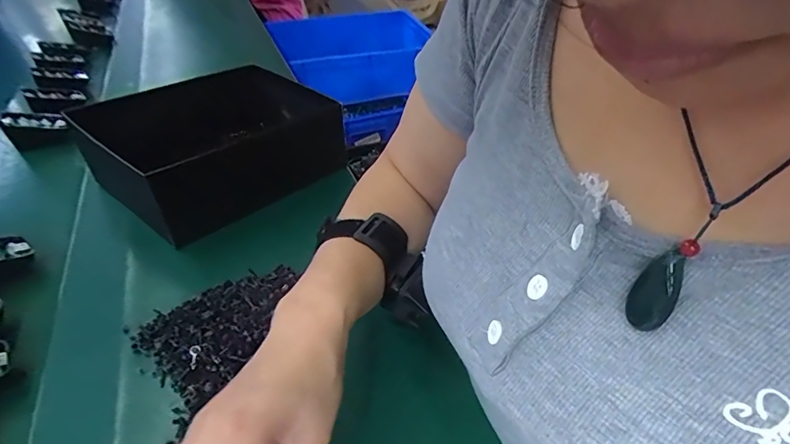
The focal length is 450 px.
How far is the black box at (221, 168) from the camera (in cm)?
53.3
